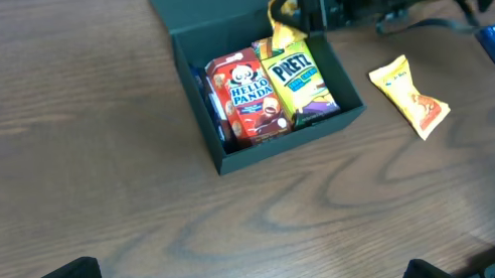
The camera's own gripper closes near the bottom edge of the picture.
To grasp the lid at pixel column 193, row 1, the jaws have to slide left.
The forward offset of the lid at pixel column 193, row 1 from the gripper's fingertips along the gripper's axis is 17.0 inches.
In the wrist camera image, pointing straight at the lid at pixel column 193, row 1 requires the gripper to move up.
